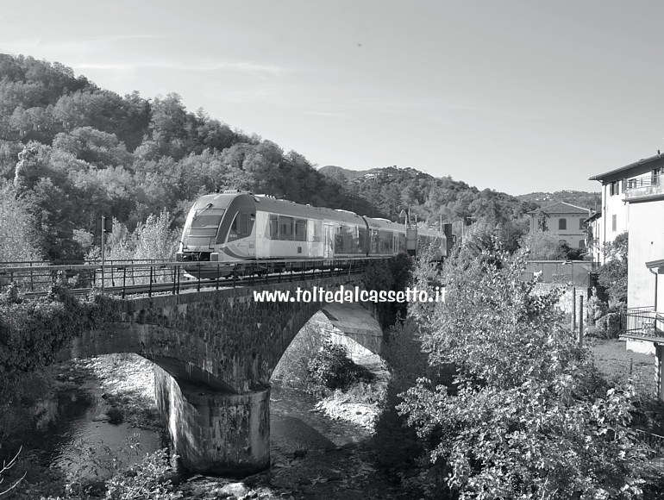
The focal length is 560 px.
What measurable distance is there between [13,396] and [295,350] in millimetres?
20637

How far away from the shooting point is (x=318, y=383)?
29547 mm

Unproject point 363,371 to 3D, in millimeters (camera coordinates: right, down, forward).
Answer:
(1740, 6699, 30953)

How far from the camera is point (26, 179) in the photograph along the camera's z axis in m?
44.1

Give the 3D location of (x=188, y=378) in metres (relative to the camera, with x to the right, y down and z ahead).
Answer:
(-4.44, 3.98, 17.30)

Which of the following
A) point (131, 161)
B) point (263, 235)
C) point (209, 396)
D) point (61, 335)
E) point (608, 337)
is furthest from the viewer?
point (131, 161)

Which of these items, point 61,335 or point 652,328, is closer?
point 61,335

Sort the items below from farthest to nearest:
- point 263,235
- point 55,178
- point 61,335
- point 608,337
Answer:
point 55,178 → point 608,337 → point 263,235 → point 61,335

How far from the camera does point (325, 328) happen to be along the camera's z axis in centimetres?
3741

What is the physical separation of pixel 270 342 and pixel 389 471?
234 inches

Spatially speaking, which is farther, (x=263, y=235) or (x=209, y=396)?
(x=263, y=235)

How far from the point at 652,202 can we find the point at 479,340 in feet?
56.0

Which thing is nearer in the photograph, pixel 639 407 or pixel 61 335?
pixel 61 335

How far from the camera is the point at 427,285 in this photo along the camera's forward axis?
30.7 m

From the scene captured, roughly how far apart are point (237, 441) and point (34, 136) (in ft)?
214

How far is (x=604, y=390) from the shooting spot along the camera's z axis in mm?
13977

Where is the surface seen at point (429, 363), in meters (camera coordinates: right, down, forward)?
(3.09, 3.58, 17.66)

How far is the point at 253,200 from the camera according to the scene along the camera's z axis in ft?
67.4

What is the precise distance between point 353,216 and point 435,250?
16.6 m

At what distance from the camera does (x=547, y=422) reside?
10594 millimetres

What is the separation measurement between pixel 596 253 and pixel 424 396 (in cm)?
3753

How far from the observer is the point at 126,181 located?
5612cm

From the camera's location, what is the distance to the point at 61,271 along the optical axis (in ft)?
40.9
